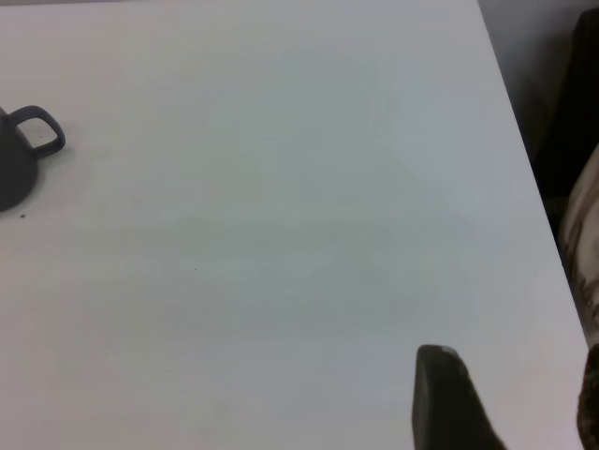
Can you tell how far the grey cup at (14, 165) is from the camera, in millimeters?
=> around 540 mm
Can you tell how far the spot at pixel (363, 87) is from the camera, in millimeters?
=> around 638 mm
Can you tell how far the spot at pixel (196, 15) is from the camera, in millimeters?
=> around 705 mm
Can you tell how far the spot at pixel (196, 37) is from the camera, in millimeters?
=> around 685 mm
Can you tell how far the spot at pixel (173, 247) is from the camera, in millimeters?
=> around 538 mm
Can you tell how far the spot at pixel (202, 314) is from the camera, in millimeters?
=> around 502 mm
